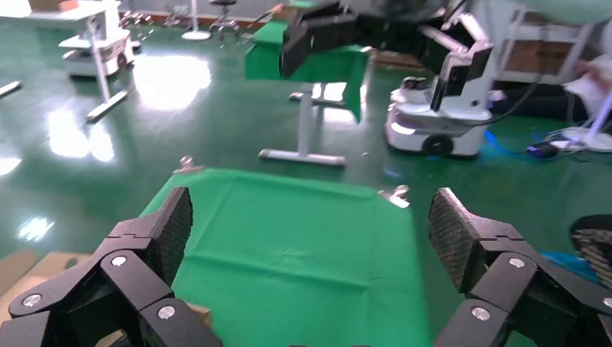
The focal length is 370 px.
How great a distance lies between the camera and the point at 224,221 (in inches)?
30.40

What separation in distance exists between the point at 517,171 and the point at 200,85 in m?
2.50

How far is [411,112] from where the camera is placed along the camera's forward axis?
2.32 m

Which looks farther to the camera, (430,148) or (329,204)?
(430,148)

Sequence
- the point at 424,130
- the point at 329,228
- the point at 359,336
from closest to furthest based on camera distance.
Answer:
the point at 359,336
the point at 329,228
the point at 424,130

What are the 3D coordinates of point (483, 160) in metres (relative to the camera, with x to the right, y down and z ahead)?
(1.138, -0.082, 2.448)

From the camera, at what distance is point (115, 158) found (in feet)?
7.26

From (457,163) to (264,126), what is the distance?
1316 mm

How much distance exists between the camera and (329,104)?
2.98m

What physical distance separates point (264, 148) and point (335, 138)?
50.2 centimetres

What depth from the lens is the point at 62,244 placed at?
1.61m

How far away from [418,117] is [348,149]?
476 millimetres

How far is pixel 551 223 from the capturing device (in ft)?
6.44

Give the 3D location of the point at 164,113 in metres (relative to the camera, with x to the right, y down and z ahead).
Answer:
(-1.063, -0.450, 2.753)

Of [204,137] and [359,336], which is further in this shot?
[204,137]

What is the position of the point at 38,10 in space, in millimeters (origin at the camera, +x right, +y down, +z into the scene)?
(-1722, -1047, 2310)

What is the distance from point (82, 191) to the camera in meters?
1.93

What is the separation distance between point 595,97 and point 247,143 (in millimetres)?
2590

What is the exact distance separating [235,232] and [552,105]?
309.1cm

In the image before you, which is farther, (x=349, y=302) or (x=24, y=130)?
(x=24, y=130)

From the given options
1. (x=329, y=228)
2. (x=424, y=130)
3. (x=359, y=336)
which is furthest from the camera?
(x=424, y=130)

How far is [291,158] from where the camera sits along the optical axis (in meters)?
2.32

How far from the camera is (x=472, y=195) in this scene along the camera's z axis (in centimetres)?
212.5
